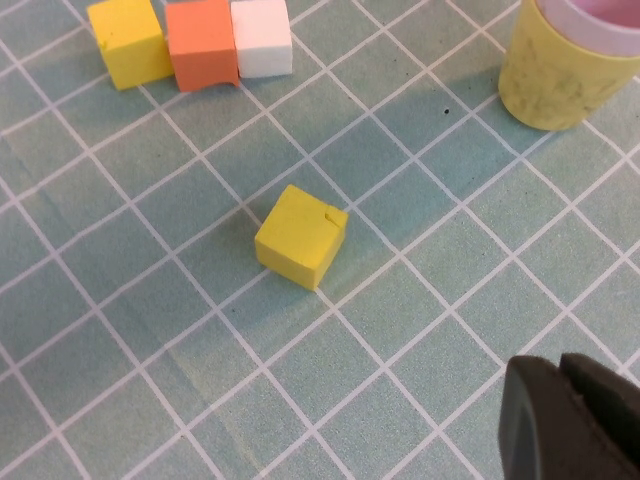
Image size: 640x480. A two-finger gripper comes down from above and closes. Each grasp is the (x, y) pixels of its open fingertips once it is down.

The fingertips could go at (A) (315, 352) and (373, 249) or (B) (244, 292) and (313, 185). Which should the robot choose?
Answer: B

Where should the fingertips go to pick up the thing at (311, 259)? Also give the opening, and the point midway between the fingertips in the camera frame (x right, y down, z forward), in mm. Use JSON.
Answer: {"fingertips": [[256, 224], [349, 272]], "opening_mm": 60, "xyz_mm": [-11, 0, 338]}

